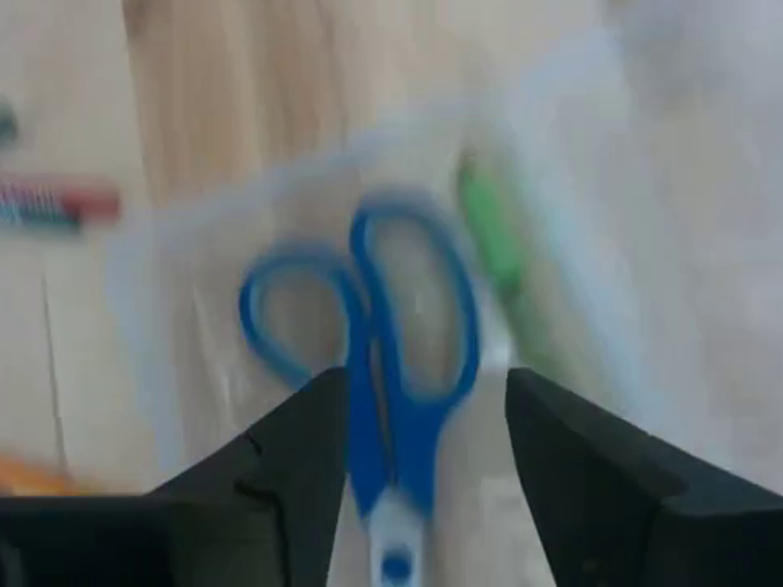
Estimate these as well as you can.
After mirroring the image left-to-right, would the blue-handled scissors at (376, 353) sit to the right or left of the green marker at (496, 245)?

right

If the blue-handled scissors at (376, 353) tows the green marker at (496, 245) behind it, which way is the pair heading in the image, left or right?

left

